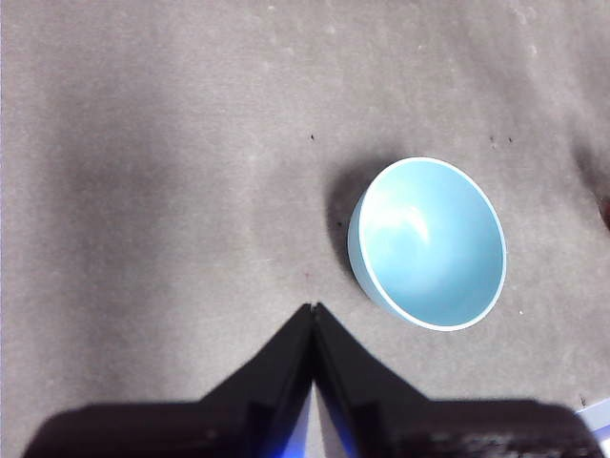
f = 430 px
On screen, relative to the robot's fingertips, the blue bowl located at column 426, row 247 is higher.
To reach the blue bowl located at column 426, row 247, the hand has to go right.
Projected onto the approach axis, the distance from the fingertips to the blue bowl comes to 8.4 inches.
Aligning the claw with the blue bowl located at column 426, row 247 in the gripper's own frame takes 3.6 inches to the right and 2.5 inches down.
